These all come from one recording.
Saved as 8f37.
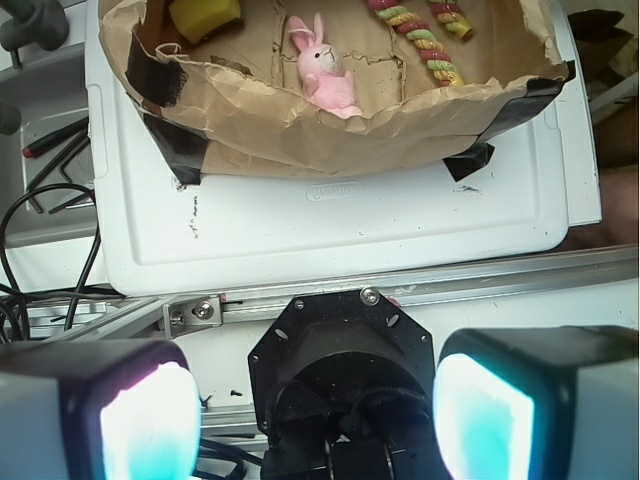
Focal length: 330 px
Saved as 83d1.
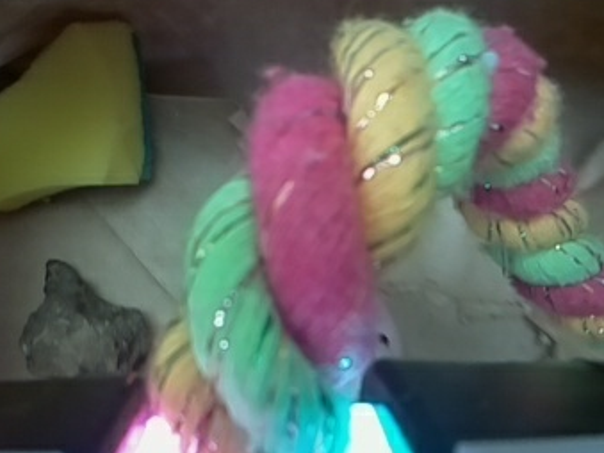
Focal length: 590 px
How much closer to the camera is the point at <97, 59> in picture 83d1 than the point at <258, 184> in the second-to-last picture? 6.5 centimeters
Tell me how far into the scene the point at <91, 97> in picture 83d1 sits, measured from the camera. 21.4 centimeters
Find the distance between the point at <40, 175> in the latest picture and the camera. 21.6 centimeters
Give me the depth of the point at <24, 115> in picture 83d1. 21.4 centimeters
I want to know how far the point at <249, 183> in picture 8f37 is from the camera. 28.0 centimeters
